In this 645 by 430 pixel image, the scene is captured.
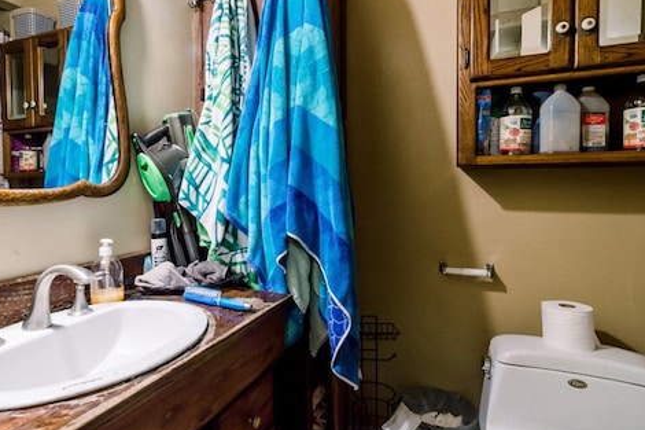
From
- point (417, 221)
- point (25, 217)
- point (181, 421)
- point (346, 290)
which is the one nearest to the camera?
point (181, 421)

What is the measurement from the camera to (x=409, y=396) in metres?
1.40

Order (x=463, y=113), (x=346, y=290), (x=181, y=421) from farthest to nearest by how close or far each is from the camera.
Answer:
(x=463, y=113) > (x=346, y=290) > (x=181, y=421)

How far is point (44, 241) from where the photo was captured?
32.1 inches

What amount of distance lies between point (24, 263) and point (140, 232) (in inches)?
13.1

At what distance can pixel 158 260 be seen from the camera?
1027mm

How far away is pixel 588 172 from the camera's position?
123cm

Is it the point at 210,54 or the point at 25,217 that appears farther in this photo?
the point at 210,54

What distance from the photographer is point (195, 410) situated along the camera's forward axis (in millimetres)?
633

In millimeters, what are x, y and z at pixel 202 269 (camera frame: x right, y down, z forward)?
(-315, 142, 996)

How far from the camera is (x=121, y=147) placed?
3.22 feet

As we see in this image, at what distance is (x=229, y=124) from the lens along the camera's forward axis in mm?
1052

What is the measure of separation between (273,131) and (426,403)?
41.6 inches

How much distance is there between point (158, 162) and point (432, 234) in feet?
3.09

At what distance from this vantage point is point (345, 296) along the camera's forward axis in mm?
986

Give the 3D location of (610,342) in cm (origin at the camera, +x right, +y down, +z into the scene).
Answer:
(87, 38, 127)

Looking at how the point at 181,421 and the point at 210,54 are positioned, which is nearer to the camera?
the point at 181,421

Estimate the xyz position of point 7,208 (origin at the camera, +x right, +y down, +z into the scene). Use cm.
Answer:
(-64, -1, 74)

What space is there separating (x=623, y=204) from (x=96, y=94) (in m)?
1.52

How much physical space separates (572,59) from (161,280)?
120 centimetres

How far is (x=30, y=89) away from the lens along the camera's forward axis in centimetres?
78

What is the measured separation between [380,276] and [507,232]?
0.45 meters

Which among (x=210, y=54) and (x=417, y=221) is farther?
(x=417, y=221)
